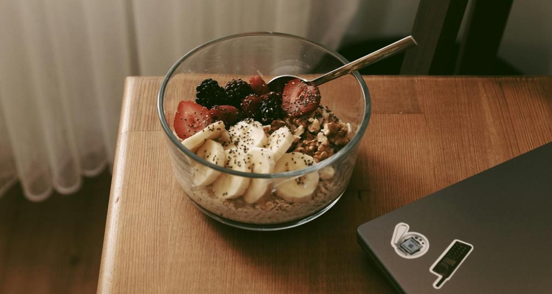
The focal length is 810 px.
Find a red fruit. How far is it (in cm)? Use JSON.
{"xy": [300, 98], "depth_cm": 62.1}
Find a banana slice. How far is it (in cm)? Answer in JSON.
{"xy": [259, 167], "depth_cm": 56.2}
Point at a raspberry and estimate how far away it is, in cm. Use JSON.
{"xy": [225, 115], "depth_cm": 60.8}
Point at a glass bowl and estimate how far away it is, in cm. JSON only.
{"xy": [268, 66], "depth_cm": 66.9}
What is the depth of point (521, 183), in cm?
60.2
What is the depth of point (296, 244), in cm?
59.1
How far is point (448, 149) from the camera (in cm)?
65.5
